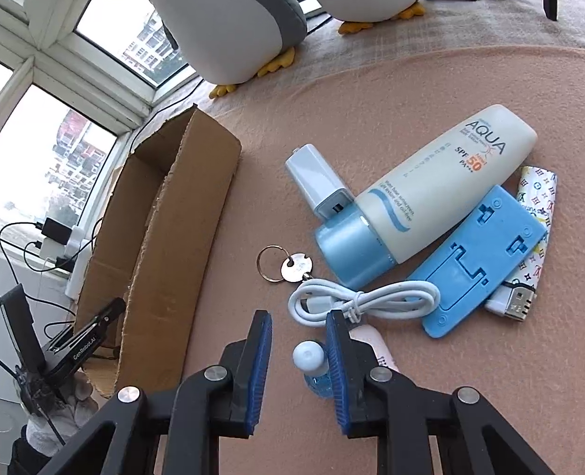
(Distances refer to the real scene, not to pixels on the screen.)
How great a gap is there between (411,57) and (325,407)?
10.68 inches

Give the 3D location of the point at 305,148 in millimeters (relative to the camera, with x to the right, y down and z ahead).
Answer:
(8, -56, 176)

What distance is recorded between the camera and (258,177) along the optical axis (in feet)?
0.811

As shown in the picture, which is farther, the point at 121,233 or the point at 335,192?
the point at 121,233

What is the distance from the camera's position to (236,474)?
5.94 inches

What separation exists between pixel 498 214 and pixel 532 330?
59 mm

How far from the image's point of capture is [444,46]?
187mm

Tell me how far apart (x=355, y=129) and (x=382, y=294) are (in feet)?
0.444

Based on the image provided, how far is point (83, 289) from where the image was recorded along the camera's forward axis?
0.901 feet

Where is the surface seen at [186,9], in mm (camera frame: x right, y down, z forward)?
(-127, -273, 248)

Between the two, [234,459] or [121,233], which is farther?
[121,233]

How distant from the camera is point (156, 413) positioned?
0.064 meters

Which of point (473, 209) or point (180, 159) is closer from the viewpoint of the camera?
point (473, 209)

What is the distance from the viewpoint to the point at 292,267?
18.7 centimetres

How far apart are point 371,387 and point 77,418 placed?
31.3cm

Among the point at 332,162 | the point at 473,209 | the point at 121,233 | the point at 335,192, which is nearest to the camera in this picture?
the point at 473,209

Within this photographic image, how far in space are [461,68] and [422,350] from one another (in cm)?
20.4

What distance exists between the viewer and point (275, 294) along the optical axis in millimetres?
192

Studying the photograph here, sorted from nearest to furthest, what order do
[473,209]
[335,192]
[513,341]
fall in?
[513,341] → [473,209] → [335,192]

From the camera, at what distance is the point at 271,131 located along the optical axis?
0.265m

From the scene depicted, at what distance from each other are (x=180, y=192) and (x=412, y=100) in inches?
7.47

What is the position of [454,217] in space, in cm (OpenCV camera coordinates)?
(7.9, -1.0, 12.5)

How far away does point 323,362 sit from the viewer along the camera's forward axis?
113 mm
